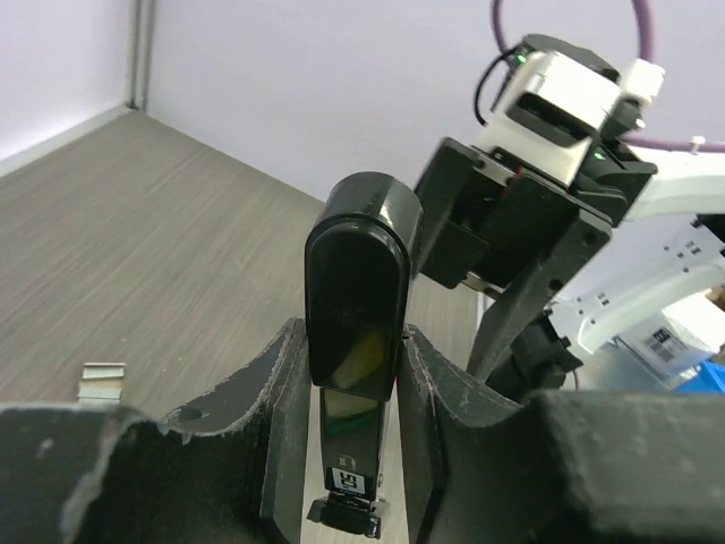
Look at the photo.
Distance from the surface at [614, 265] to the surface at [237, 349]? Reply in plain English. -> Looks like 691 mm.
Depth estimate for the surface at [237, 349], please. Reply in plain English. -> 536 mm.
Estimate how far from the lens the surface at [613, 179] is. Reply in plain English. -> It's 292 mm away.
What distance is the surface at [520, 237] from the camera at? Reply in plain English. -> It's about 272 mm away.
